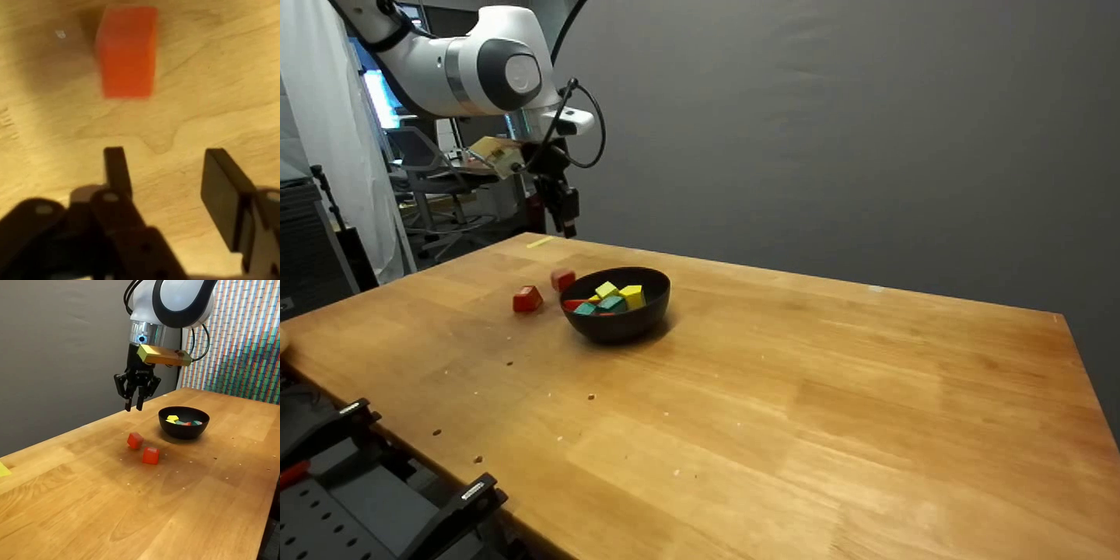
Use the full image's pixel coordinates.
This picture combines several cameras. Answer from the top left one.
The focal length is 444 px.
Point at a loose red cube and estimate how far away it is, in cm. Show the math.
Position in the image: (128, 52)
Opposite edges: (96, 51), (156, 53)
Size in pixels = √((156 - 96)² + (53 - 51)²) = 60 px
Actual size ≈ 2.9 cm
Distance = focal length × actual size / size in pixels = 444 × 2.9 / 60 = 21.5 cm
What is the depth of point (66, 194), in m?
0.303
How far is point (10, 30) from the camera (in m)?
0.247
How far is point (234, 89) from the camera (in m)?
0.282
